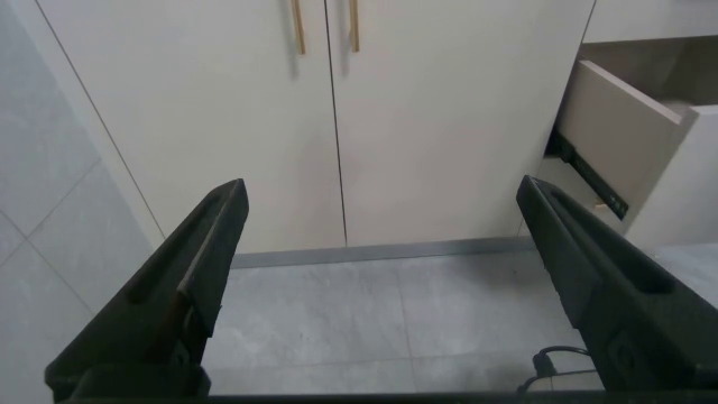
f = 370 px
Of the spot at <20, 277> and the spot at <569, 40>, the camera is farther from the spot at <569, 40>.
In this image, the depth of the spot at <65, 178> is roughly 58.7 cm.
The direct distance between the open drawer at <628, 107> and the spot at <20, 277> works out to 88.9 cm.
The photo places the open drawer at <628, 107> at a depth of 51.0 cm.
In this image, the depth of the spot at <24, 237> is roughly 51.1 cm.
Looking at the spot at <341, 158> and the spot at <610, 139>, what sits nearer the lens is the spot at <610, 139>.
